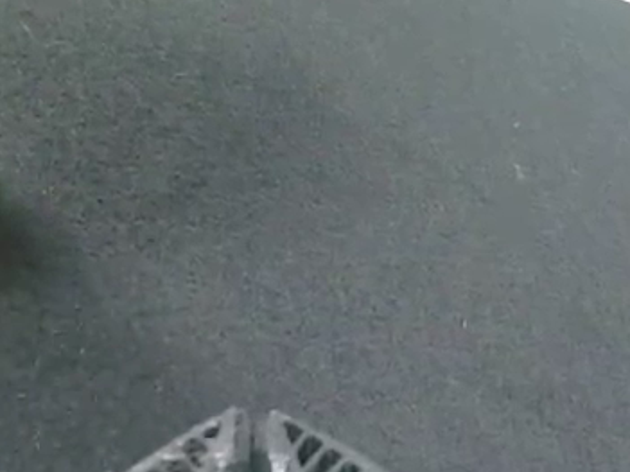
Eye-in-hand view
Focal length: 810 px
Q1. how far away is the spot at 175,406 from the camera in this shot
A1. 0.194 m.

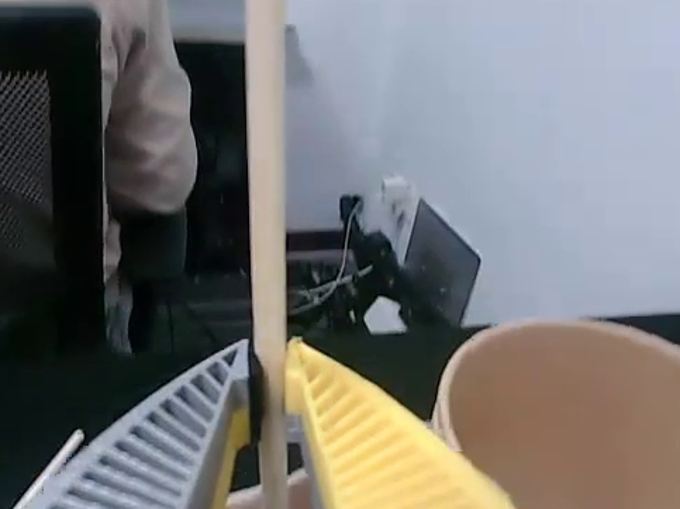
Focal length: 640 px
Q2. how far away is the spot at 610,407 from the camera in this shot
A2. 0.187 m.

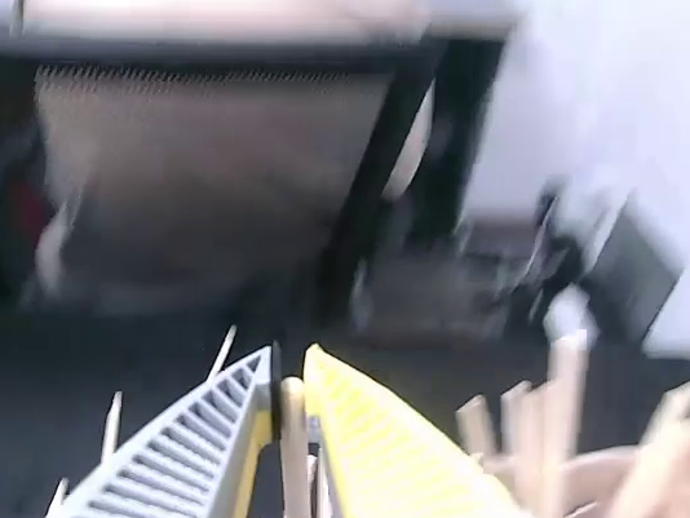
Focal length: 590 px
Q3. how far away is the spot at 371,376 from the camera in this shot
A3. 0.474 m.

